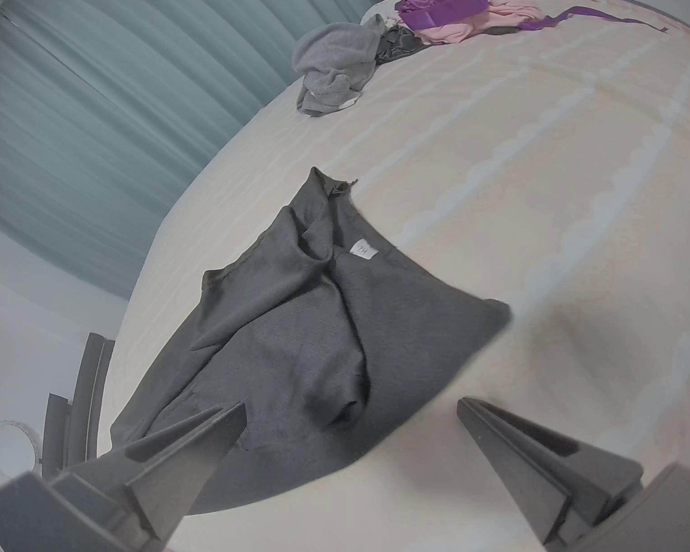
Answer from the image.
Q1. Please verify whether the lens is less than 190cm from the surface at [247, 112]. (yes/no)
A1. yes

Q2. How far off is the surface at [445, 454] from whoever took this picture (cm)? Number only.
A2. 7.7

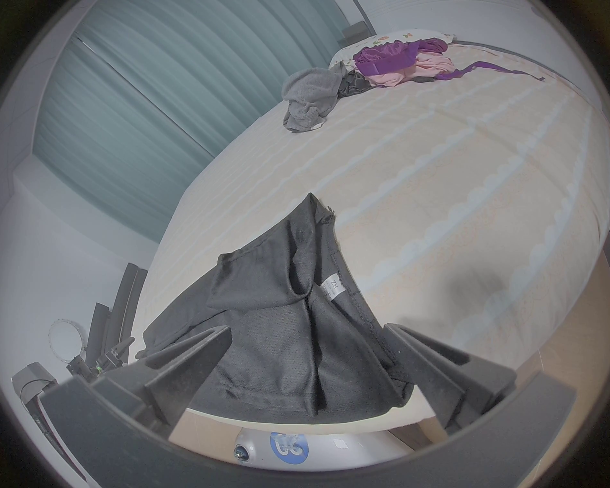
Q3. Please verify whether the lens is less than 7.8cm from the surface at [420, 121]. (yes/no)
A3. no

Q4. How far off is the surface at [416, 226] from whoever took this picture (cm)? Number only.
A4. 13.2

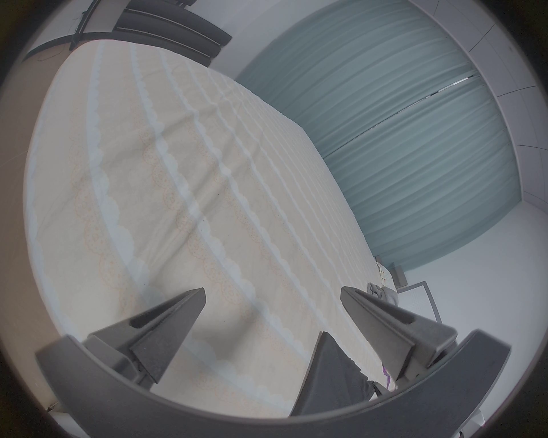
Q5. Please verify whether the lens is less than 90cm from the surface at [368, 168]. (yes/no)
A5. no

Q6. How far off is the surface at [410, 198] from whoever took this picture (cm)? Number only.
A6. 116.8

